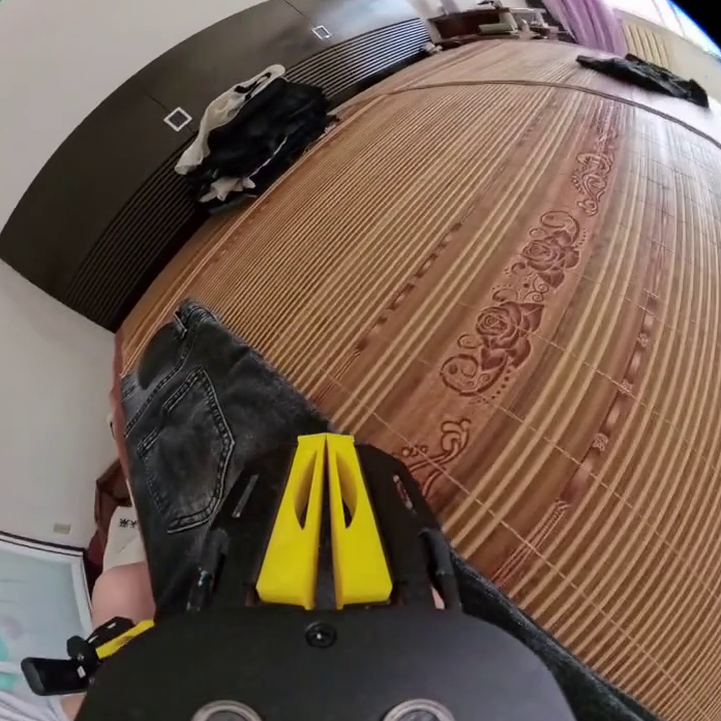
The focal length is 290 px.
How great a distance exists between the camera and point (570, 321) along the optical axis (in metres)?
0.256

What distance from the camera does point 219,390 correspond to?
1.177ft

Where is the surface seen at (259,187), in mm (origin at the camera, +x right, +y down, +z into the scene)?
(-256, -473, 697)

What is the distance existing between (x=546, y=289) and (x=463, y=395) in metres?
0.150

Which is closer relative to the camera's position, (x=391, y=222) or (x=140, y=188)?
(x=391, y=222)

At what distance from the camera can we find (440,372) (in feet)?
0.955

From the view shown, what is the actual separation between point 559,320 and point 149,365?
633mm

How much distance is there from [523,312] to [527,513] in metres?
0.192

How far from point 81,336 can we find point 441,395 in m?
1.448

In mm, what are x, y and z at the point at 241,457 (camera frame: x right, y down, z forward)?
(-135, 109, 303)

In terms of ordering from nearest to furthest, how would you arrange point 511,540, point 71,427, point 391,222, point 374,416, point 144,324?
point 511,540, point 374,416, point 391,222, point 144,324, point 71,427

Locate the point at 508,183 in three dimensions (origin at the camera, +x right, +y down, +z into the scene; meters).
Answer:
(0.219, -0.264, 0.368)

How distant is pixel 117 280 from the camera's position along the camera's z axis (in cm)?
87.5

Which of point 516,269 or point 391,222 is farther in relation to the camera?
point 391,222

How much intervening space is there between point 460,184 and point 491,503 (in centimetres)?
43.4

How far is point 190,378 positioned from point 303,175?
55.3cm

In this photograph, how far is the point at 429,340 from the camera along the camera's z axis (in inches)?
12.29

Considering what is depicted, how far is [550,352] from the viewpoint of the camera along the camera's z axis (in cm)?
25.2

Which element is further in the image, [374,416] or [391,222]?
[391,222]

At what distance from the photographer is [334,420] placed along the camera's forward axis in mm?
318

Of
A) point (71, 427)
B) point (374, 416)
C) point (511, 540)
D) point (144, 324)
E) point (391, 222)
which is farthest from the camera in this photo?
point (71, 427)

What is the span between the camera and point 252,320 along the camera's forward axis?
0.462 m

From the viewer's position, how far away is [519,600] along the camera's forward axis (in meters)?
0.164
